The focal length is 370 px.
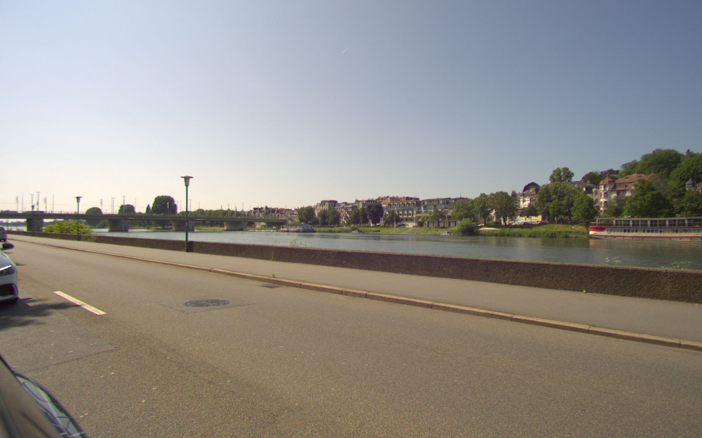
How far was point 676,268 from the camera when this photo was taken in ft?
27.0

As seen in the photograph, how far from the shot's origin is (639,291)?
7.49m

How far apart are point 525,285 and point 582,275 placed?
1184mm

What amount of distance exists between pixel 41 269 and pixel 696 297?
59.9ft

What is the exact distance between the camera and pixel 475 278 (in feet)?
31.5

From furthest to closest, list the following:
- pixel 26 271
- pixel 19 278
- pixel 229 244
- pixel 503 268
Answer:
pixel 229 244, pixel 26 271, pixel 19 278, pixel 503 268

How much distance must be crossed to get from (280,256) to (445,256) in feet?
22.6

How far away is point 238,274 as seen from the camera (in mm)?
11510

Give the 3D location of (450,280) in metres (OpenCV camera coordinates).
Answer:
(2.58, 1.56, 9.75)

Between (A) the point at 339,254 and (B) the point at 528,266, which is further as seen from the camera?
(A) the point at 339,254

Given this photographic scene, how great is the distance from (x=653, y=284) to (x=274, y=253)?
11730mm

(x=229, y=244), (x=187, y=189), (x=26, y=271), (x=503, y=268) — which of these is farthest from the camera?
(x=187, y=189)

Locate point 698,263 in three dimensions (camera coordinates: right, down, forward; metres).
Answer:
(7.26, 0.92, 7.97)

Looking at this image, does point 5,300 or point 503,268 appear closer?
point 5,300

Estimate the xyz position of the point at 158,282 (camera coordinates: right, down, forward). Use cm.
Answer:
(-514, 167, 984)

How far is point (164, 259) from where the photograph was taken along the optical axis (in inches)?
655

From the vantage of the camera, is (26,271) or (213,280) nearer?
(213,280)

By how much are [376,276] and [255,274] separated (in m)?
3.66

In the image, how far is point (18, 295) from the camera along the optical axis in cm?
771

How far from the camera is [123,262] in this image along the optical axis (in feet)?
52.0

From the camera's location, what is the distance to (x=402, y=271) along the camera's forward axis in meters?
11.0

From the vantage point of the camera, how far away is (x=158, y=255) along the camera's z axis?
18.6m

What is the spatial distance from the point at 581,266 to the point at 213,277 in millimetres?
9926
